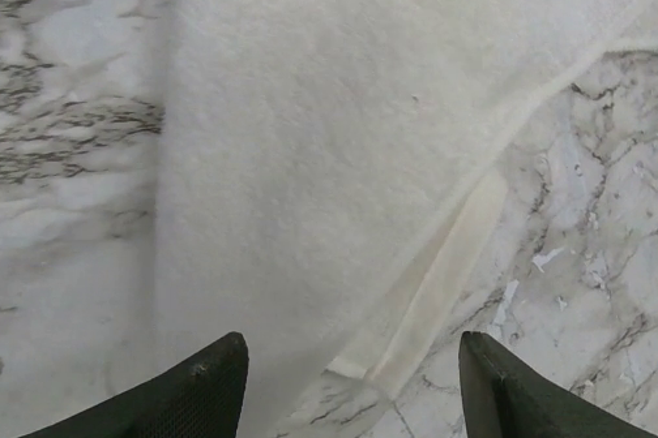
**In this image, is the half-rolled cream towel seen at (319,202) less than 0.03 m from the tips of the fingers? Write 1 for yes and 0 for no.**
0

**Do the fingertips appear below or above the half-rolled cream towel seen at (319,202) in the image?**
below

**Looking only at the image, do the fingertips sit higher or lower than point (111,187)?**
lower

